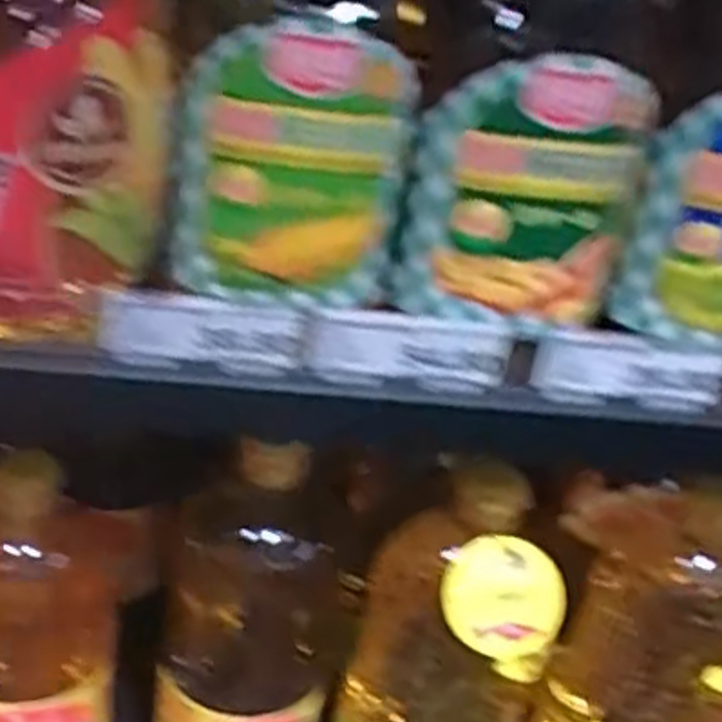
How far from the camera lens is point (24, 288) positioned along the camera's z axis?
1.494ft

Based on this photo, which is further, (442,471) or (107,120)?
(442,471)

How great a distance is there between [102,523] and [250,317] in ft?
1.149

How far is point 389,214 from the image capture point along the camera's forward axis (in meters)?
0.478

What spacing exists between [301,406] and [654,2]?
234 mm

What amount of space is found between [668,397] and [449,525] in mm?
152

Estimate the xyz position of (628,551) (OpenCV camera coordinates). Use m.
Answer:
(0.167, 0.121, 0.659)

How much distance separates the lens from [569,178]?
47.8 centimetres

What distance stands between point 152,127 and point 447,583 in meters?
0.306

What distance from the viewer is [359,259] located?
48.3 centimetres

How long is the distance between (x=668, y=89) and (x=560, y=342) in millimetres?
121

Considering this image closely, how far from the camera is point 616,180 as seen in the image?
1.588ft

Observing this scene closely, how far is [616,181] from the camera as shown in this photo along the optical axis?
485mm

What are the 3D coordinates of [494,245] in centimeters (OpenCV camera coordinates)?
(5.9, -5.1, 47.4)

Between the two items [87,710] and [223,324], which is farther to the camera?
[87,710]

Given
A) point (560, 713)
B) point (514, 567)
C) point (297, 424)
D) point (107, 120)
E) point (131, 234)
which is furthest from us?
point (560, 713)

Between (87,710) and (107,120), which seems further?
(87,710)

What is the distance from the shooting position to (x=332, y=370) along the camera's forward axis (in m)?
0.489

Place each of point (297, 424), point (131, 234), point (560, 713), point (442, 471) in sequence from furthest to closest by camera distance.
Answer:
point (442, 471) > point (560, 713) > point (297, 424) > point (131, 234)

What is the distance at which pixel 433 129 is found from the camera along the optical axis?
1.507 ft

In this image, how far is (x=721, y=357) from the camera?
50.7 centimetres

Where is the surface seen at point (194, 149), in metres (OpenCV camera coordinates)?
(-0.074, -0.094, 0.457)

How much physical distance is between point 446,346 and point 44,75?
8.49 inches
